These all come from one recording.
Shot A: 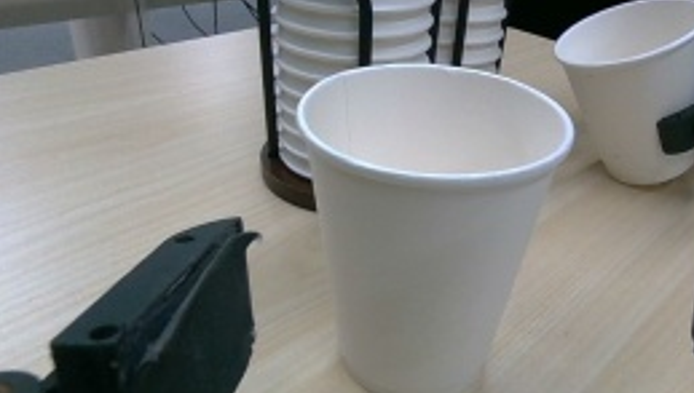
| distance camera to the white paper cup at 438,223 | 16.0 cm |
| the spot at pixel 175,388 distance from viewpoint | 7.6 cm |
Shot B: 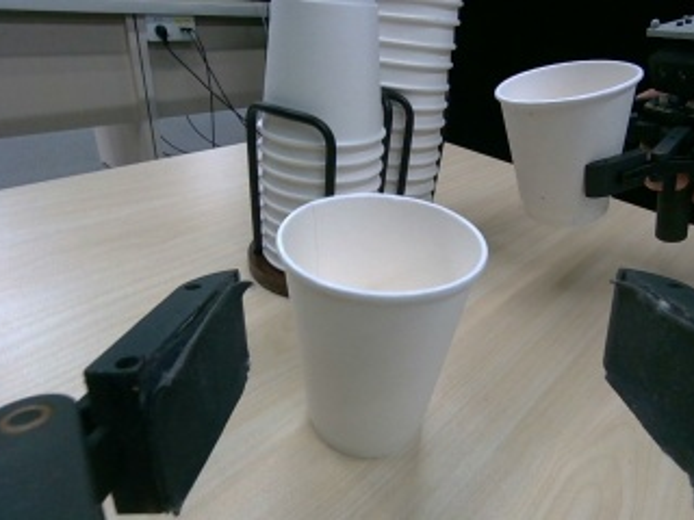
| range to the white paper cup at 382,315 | 16.8 cm |
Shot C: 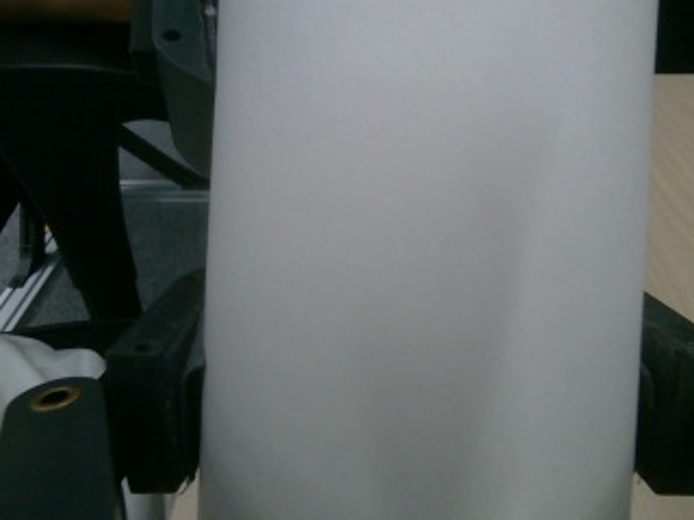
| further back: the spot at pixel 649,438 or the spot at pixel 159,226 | The spot at pixel 159,226 |
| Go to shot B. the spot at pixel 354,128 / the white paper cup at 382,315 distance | 15.6 cm |
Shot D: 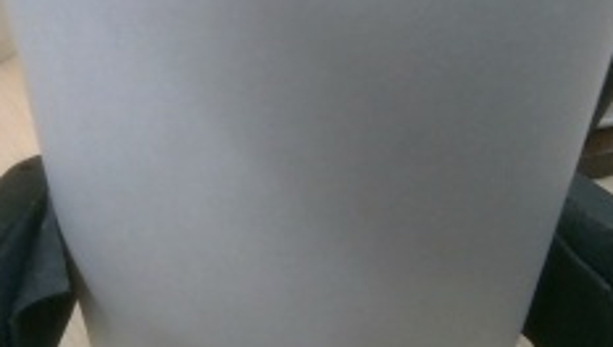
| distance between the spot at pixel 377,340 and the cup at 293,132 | 2.7 cm |
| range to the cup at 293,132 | 4.7 cm |
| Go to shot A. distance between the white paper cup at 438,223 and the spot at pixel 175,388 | 9.8 cm |
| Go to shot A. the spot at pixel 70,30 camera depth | 142.2 cm |
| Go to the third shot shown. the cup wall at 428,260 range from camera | 5.7 cm |
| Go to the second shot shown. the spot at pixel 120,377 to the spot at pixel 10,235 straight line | 40.0 cm |
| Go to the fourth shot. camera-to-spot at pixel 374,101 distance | 4.6 cm |
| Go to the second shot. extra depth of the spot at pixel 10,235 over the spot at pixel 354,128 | 10.2 cm |
